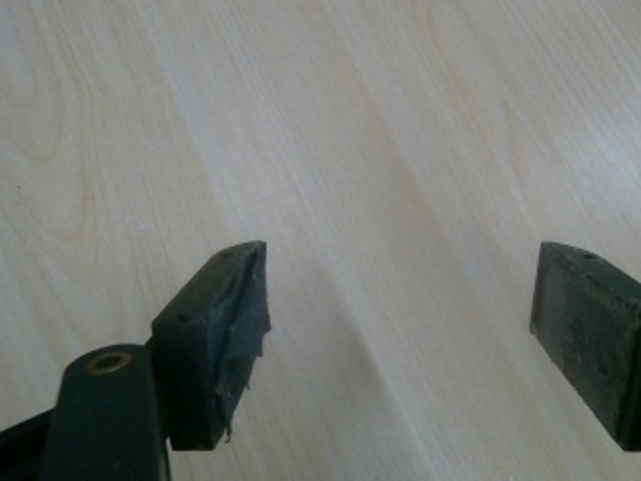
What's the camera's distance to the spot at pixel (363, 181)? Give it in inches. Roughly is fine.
7 in
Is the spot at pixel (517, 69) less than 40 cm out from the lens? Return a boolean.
true
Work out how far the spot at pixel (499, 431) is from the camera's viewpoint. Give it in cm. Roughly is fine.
16 cm
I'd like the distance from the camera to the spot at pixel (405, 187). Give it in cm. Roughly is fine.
19 cm
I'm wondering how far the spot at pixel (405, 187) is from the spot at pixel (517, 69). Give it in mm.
107 mm
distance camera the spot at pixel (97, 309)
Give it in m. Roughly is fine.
0.15 m
